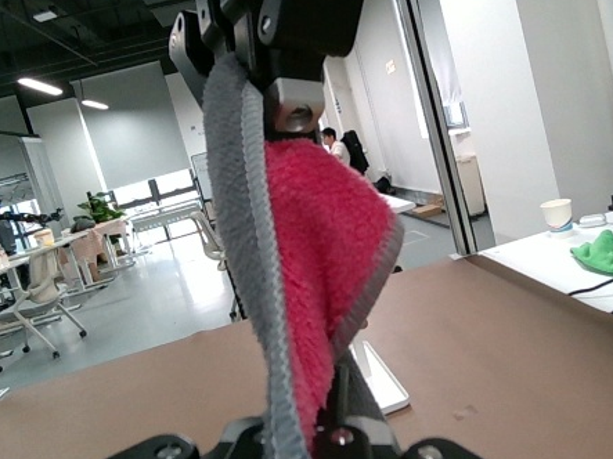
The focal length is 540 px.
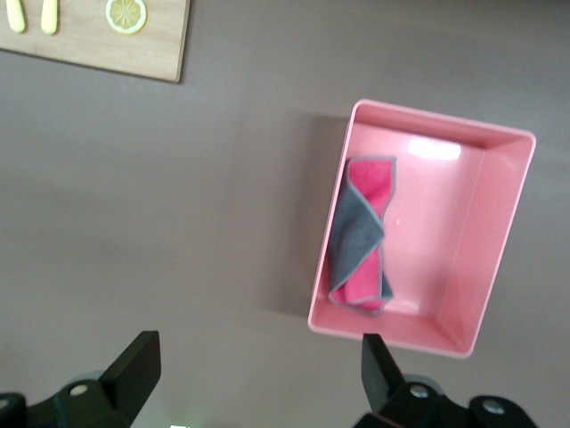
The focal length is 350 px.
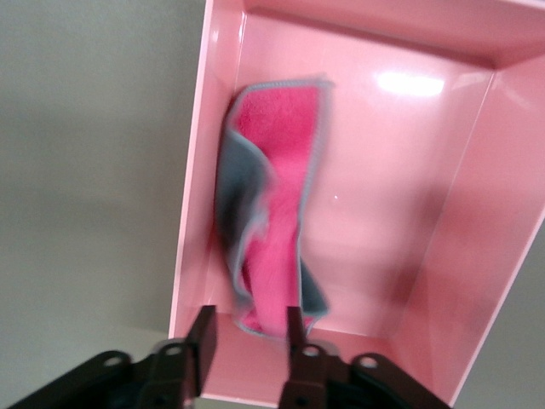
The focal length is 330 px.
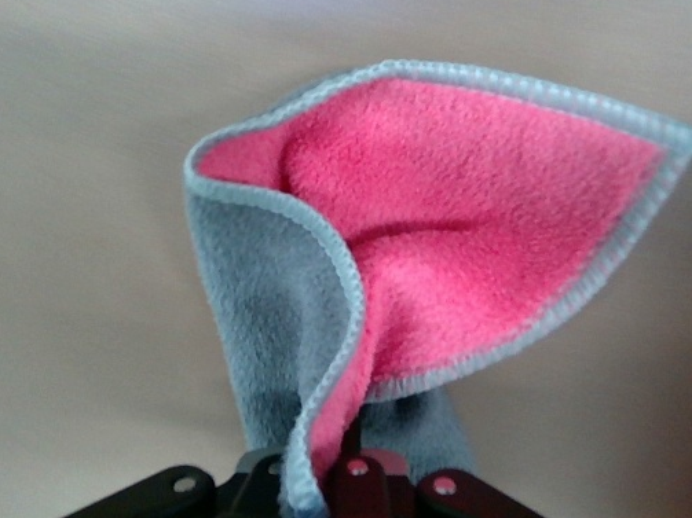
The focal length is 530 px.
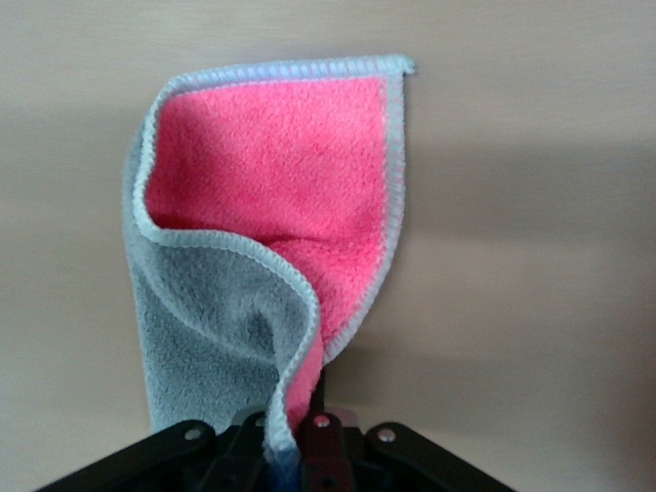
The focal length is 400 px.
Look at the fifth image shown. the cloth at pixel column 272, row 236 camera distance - 14.2 cm.
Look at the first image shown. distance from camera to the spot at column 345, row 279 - 14.7 cm.
